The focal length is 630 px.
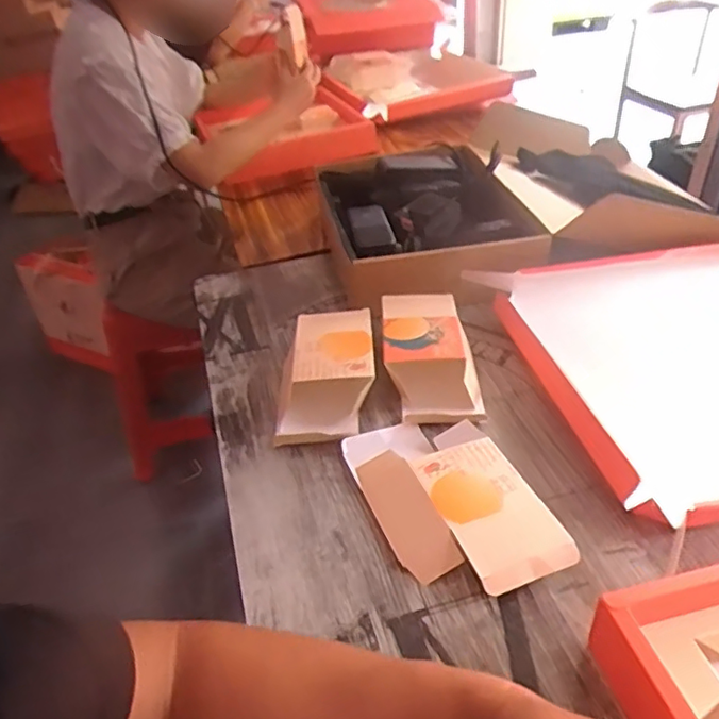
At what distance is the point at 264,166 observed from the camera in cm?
129.4

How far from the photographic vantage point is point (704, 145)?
4.637 feet

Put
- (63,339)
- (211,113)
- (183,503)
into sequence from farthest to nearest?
(63,339) → (183,503) → (211,113)

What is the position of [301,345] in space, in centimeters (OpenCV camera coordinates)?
(-6.5, -1.6, 70.7)

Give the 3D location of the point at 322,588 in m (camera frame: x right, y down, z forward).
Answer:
(-0.029, 0.184, 0.509)

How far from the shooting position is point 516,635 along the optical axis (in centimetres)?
47.0

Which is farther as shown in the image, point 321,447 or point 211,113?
point 211,113

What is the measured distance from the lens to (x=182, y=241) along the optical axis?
4.224 feet

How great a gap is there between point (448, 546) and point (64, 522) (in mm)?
1441

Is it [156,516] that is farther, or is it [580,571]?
[156,516]

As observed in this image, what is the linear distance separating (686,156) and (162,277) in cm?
126.0

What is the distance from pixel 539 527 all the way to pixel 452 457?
10.1 cm

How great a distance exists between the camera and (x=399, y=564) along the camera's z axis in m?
0.518

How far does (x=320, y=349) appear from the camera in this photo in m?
0.692

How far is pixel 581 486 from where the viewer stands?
1.878 feet

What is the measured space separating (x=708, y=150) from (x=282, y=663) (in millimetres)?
1464

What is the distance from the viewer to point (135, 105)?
1118 millimetres

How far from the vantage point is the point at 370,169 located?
3.345 ft

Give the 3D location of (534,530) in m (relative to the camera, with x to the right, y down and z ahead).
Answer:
(0.142, 0.138, 0.513)

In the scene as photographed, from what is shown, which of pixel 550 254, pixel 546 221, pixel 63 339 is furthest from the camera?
pixel 63 339

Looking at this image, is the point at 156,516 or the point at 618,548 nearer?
the point at 618,548

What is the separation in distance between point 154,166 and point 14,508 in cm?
107.1

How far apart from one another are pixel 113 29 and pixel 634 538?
1226 mm
